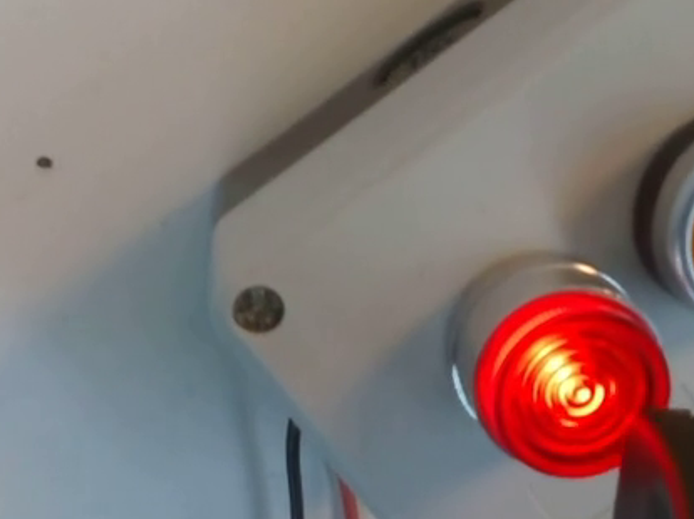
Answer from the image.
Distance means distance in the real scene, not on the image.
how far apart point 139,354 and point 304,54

Somewhere around 75 millimeters.

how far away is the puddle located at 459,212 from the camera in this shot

I can't spot any puddle.

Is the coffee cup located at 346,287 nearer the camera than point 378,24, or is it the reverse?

I don't see the coffee cup anywhere in the frame.

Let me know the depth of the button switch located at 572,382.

Its depth is about 144 millimeters.

